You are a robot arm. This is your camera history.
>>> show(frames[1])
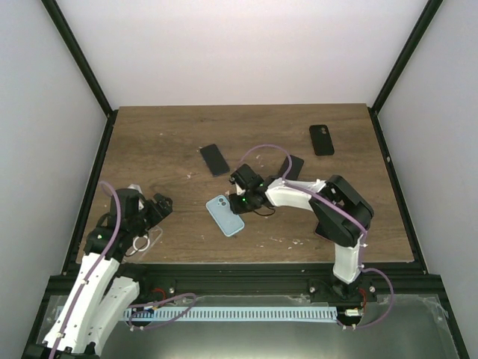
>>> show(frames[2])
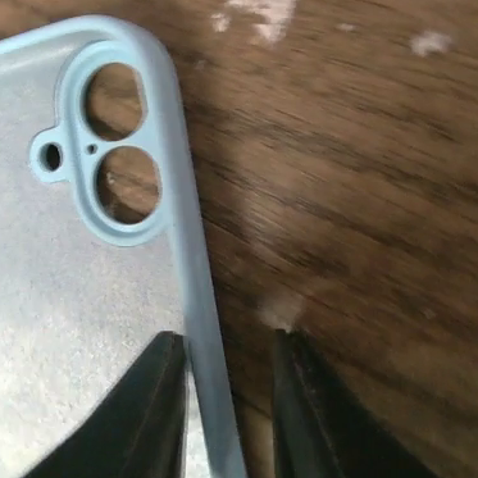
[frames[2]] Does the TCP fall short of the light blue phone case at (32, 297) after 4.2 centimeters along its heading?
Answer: no
